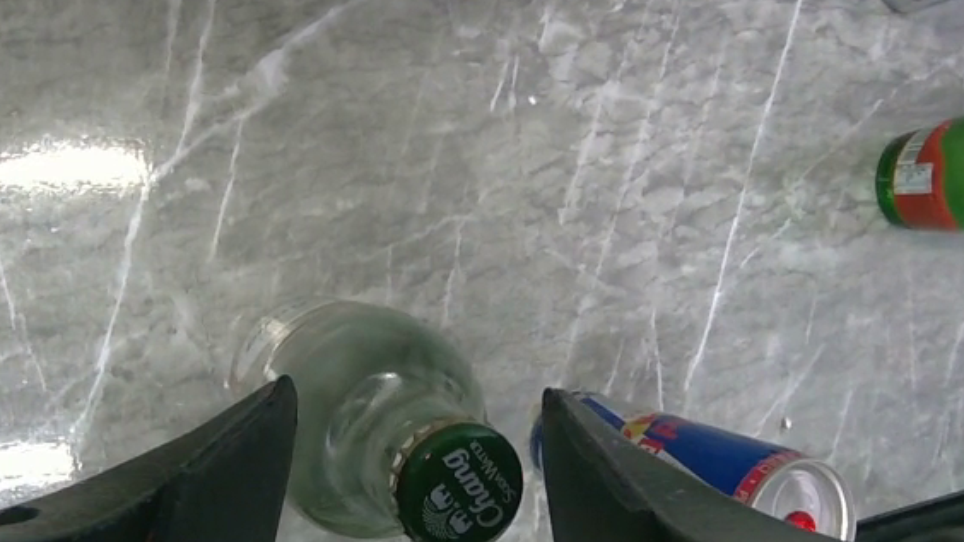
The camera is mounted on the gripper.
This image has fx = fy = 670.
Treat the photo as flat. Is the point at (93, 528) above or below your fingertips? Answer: below
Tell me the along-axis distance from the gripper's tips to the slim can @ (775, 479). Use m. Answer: roughly 0.017 meters
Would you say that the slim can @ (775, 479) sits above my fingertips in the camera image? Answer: no
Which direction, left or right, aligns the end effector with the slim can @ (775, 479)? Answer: right
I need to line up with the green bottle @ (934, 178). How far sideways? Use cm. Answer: right 28.1 centimeters
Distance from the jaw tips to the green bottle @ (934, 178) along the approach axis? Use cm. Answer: roughly 22.3 centimeters
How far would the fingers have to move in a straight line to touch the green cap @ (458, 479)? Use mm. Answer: roughly 26 millimeters
